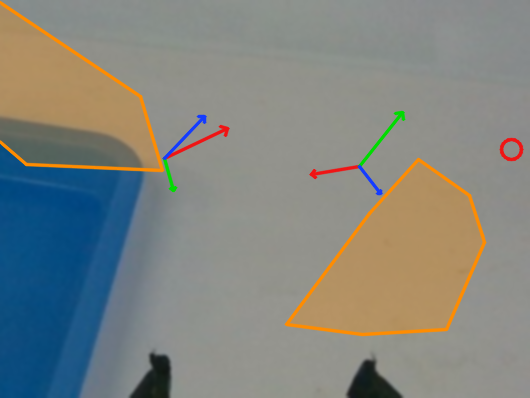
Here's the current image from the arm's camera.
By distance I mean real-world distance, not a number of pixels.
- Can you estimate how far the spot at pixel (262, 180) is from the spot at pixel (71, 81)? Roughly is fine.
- Around 16 cm.
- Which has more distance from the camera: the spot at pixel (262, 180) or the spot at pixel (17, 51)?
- The spot at pixel (17, 51) lies farther out.
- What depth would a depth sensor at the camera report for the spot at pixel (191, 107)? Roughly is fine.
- I'd estimate 47 cm.
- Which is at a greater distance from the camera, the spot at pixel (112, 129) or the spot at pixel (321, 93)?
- The spot at pixel (321, 93) is the farther one.
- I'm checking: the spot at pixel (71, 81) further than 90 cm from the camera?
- No
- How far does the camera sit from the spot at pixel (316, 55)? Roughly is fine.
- Depth: 55 cm.
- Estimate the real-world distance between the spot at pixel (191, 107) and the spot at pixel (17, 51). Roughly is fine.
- They're about 15 cm apart.
